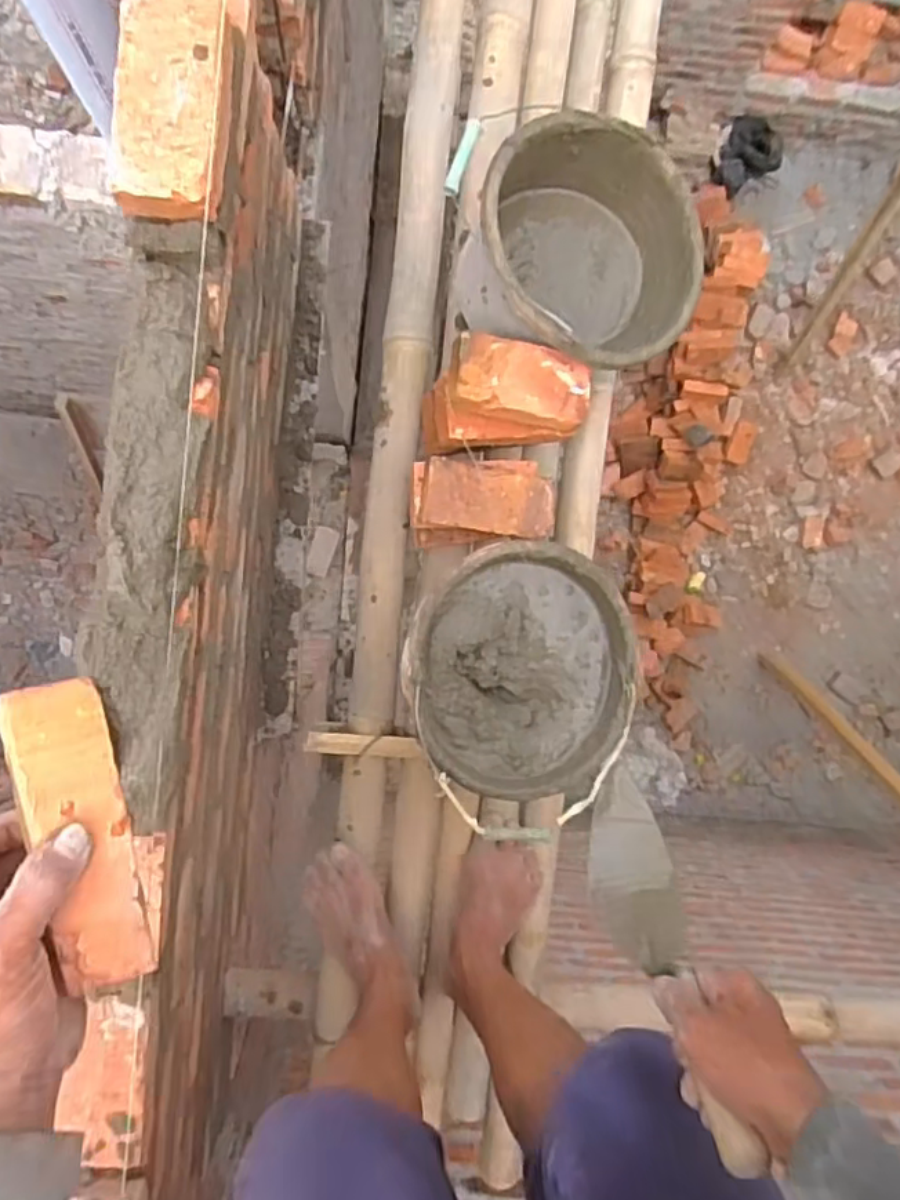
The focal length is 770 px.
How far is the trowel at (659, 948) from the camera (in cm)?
63.1
